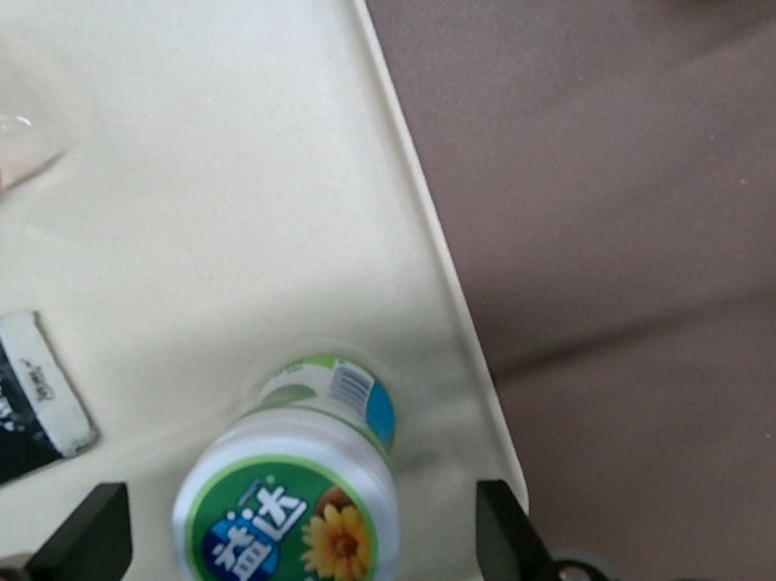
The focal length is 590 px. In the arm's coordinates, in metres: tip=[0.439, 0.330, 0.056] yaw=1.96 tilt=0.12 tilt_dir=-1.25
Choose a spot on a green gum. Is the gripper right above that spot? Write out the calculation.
Green gum: at (295, 531)
Spot straight below the gripper: (308, 487)
Gap right in the picture ≈ -0.001 m
Gap up in the picture ≈ -0.002 m
Picture right, in the arm's axes = (cos(yaw), sin(yaw)) = (cos(1.96), sin(1.96)) = (-0.379, 0.925)
Picture up, in the arm's axes = (-sin(yaw), cos(yaw)) = (-0.925, -0.379)
Move = gap right * picture right + gap up * picture up = -0.001 * (-0.379, 0.925) + (-0.002) * (-0.925, -0.379) = (0.002, 0.000) m
New position = tip + move = (0.439, 0.330) + (0.002, 0.000) = (0.441, 0.330) m
Length of the move = sqrt(0.002^2 + 0.000^2) = 0.002 m
Lined up (within 0.02 m)? 0.002 < 0.02, so yes
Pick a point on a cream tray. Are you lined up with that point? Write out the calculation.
Cream tray: at (233, 146)
Spot straight below the gripper: (308, 487)
Gap right in the picture ≈ -0.036 m
Gap up in the picture ≈ 0.096 m
Picture right, in the arm's axes = (cos(yaw), sin(yaw)) = (cos(1.96), sin(1.96)) = (-0.379, 0.925)
Picture up, in the arm's axes = (-sin(yaw), cos(yaw)) = (-0.925, -0.379)
Move = gap right * picture right + gap up * picture up = -0.036 * (-0.379, 0.925) + 0.096 * (-0.925, -0.379) = (-0.075, -0.070) m
New position = tip + move = (0.439, 0.330) + (-0.075, -0.070) = (0.364, 0.260) m
Length of the move = sqrt((-0.075)^2 + (-0.070)^2) = 0.103 m
Lined up (within 0.02 m)? 0.103 >= 0.02, so no
